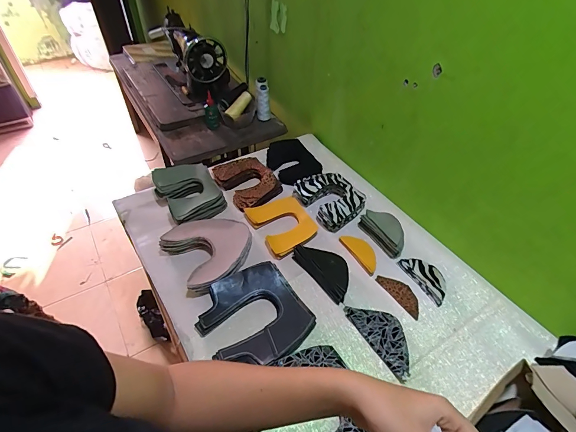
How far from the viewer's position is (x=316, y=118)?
3.537 feet

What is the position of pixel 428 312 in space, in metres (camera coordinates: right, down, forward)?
(0.273, 0.190, 0.655)

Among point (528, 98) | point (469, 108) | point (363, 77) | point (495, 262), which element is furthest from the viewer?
point (363, 77)

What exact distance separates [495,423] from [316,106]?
2.904 feet

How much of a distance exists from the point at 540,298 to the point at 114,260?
170.4 cm

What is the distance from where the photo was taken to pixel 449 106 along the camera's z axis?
0.645 meters

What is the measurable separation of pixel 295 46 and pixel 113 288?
4.274ft

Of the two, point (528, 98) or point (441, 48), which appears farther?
point (441, 48)

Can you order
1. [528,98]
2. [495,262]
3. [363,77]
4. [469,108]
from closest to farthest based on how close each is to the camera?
[528,98] → [469,108] → [495,262] → [363,77]

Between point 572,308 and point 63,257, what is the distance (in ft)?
6.555

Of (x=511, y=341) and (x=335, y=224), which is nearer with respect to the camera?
(x=511, y=341)

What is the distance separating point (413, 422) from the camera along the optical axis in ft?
0.900

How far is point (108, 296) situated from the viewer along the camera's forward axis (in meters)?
1.535

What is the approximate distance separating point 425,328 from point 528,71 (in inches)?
18.24

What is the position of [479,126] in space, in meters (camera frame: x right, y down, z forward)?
(0.343, -0.161, 0.603)

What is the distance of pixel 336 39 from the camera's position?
0.872m

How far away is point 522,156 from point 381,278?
1.089 ft

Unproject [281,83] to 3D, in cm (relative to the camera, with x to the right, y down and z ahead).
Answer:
(-2.4, -47.2, 118.5)

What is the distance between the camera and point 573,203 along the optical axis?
1.744 ft

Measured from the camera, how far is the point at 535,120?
1.750ft

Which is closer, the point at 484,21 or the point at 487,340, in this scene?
the point at 484,21

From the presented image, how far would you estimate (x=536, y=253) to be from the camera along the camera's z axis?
0.612 meters

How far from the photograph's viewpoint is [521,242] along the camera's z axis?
62.5 cm
